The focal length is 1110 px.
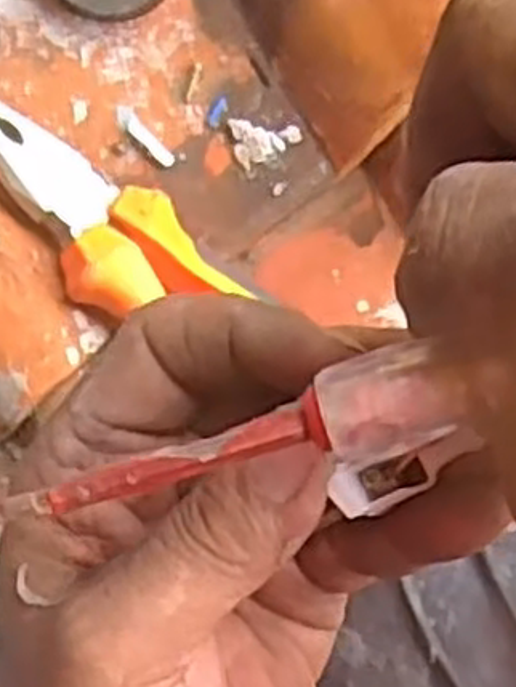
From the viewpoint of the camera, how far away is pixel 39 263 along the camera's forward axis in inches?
17.15

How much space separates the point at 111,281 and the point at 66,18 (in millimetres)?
114

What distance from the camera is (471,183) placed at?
170 millimetres

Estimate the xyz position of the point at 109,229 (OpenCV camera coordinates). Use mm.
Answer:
(-56, -42, 430)

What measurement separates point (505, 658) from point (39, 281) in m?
0.225

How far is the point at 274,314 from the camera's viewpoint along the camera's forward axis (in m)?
0.232

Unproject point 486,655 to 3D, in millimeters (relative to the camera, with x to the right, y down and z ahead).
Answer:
(69, 94, 326)

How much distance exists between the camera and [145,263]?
0.424m

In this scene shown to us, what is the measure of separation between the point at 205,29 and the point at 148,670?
30.6 centimetres

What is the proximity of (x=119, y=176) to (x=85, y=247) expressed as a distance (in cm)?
5.2

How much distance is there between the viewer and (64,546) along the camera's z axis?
0.245 meters

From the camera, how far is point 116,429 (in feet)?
0.824

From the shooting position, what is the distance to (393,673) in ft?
1.075

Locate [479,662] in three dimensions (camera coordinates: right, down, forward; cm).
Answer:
(6.7, 9.6, 32.6)

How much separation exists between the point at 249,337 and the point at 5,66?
26.9 cm

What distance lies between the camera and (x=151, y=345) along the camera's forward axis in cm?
24.8

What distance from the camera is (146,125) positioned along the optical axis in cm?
45.9
